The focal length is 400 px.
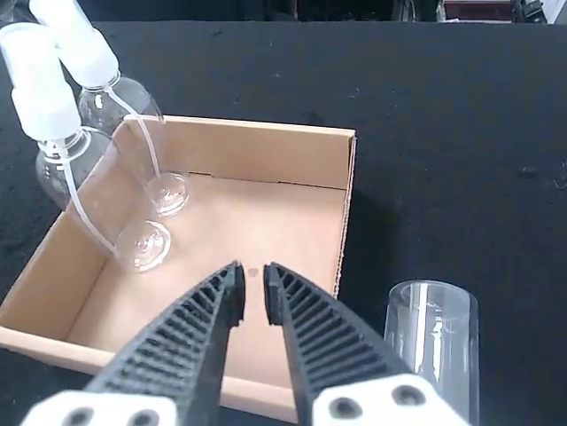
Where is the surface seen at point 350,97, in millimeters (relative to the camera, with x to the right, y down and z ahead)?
(56, -87, 314)

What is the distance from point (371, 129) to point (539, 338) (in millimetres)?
166

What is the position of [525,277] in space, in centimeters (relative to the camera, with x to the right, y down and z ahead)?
(13.7, 3.8, 22.4)

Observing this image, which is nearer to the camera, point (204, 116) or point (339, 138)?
point (339, 138)

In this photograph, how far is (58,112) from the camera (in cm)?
16.9

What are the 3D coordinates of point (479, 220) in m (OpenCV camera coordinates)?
(0.122, 0.007, 0.245)

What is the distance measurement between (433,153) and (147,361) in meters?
0.244

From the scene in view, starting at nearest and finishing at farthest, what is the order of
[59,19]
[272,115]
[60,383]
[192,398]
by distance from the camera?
[192,398], [59,19], [60,383], [272,115]

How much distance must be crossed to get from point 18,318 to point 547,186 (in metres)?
0.311

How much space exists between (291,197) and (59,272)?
143 mm

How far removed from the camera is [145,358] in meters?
0.089

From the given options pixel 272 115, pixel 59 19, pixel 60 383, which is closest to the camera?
pixel 59 19

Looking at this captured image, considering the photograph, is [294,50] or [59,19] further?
[294,50]

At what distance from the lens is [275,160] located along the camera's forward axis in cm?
25.6

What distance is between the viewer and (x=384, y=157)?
28.0 centimetres

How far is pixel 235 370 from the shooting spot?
21.0cm

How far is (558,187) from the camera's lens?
0.253 meters

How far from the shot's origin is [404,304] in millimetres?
199

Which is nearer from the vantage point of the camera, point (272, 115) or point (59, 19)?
point (59, 19)

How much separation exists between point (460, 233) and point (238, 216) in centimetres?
13.7

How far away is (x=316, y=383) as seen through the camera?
8.5 centimetres

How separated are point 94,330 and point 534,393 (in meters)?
0.232

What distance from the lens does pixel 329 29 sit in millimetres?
363
